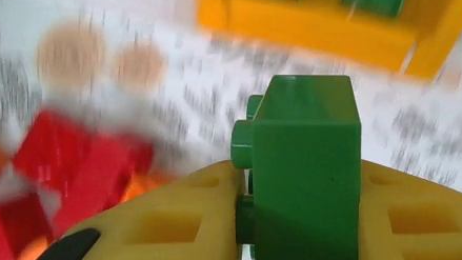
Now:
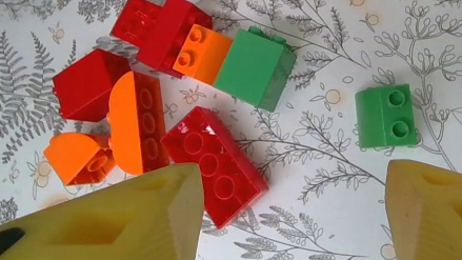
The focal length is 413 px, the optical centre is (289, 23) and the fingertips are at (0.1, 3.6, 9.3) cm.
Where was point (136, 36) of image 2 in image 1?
[53, 174]
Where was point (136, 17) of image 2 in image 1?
[52, 145]
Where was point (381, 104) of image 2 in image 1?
out of view
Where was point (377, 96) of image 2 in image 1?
out of view
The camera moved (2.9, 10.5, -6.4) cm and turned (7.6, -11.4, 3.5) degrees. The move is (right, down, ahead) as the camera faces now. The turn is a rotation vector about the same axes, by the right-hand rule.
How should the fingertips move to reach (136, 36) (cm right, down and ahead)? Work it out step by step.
Same point in image 1: (53, 174)
Lens distortion: small
Without the rotation = (53, 174) rotated by (-7.6, 11.4, -3.5) degrees = (153, 235)
Disparity in y = 235 - 36 = 199 px
Pixels from centre = 235 - 23 = 212 px
Depth = (focal length * move down - pixels from centre * move ahead) / disparity = (413 * 10.5 - 212 * (-6.4)) / 199 = (4336.5 - (-1356.8)) / 199 = 5693.3 / 199 = 28.6 cm
Right of the camera = (x - centre x) * depth / focal length = (136 - 289) * 28.6 / 413 = -10.6 cm
Down from the camera = (y - centre y) * depth / focal length = (36 - 23) * 28.6 / 413 = 0.9 cm
Offset = (right, down, depth) - fingertips = (-10.6, 0.9, 28.6) - (0.1, 3.6, 9.3) = (-10.7, -2.7, 19.3) cm
Between the fingers? no
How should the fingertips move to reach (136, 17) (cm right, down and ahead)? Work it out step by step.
Same point in image 1: (52, 145)
Lens distortion: small
Without the rotation = (52, 145) rotated by (-7.6, 11.4, -3.5) degrees = (152, 205)
Disparity in y = 205 - 17 = 188 px
Pixels from centre = 205 - 23 = 182 px
Depth = (focal length * move down - pixels from centre * move ahead) / disparity = (413 * 10.5 - 182 * (-6.4)) / 188 = (4336.5 - (-1164.8)) / 188 = 5501.3 / 188 = 29.3 cm
Right of the camera = (x - centre x) * depth / focal length = (136 - 289) * 29.3 / 413 = -10.9 cm
Down from the camera = (y - centre y) * depth / focal length = (17 - 23) * 29.3 / 413 = -0.4 cm
Offset = (right, down, depth) - fingertips = (-10.9, -0.4, 29.3) - (0.1, 3.6, 9.3) = (-11.0, -4.0, 20.0) cm
Between the fingers? no
